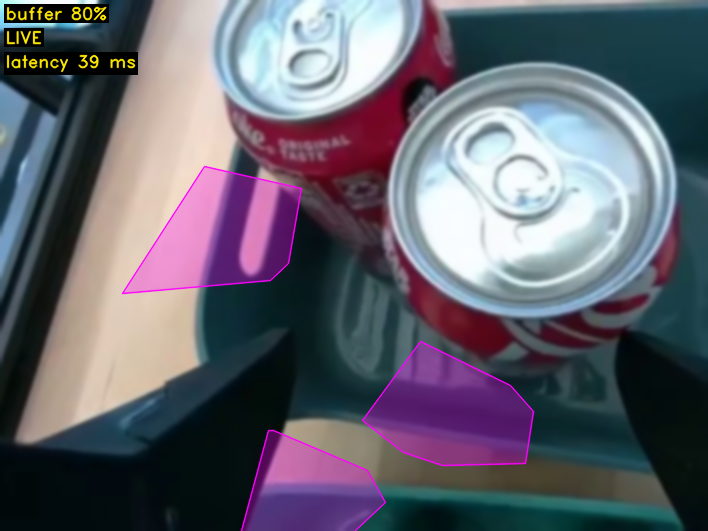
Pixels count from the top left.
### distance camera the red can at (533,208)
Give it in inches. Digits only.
3.6

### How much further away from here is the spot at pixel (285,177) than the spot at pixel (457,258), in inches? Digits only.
1.6

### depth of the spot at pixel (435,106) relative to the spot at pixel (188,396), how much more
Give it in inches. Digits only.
1.2

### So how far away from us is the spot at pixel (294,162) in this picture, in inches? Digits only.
5.0

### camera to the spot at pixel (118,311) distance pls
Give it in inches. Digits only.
10.4

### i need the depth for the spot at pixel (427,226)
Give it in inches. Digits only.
3.9

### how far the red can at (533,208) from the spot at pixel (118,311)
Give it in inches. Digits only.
9.3

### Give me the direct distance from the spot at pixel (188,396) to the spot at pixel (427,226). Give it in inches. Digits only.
2.2

